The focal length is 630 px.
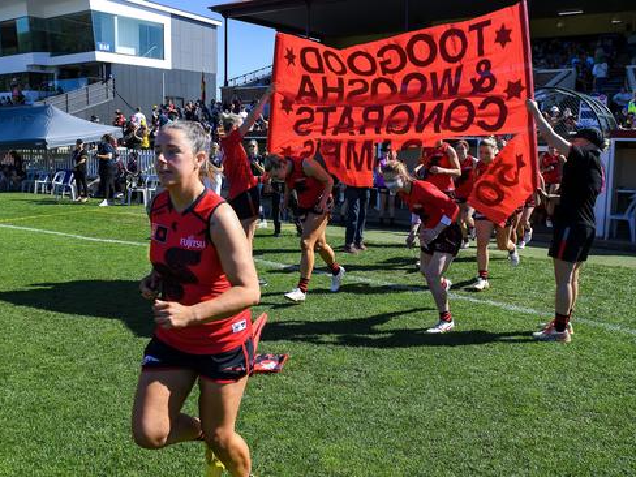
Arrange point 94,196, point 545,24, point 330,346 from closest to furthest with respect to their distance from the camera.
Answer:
1. point 330,346
2. point 94,196
3. point 545,24

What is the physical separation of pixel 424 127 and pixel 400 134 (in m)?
0.31

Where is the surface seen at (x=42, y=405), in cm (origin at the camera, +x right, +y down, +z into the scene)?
(-195, 118, 453)

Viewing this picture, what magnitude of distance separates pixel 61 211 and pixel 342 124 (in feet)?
38.2

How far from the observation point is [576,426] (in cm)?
424

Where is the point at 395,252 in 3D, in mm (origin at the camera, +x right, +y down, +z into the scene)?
(1379, 243, 11245)

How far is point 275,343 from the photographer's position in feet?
19.6

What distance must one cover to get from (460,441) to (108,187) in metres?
17.1

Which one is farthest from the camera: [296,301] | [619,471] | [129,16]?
[129,16]

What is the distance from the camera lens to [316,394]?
15.6 ft

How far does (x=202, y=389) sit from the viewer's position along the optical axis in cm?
299

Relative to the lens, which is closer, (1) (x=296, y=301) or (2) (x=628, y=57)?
(1) (x=296, y=301)

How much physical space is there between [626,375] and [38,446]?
444cm

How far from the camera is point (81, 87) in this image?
38552 mm

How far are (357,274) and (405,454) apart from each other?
5.48 metres

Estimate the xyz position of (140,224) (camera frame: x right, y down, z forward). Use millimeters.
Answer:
(-3996, -308, 14368)

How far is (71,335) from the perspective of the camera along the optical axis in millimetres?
6185

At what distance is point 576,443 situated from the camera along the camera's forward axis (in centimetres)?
400

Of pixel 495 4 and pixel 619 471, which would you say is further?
pixel 495 4

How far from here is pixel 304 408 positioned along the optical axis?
178 inches

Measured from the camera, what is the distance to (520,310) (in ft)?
23.8

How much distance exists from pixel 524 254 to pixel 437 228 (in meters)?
5.45

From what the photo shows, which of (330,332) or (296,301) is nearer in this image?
(330,332)
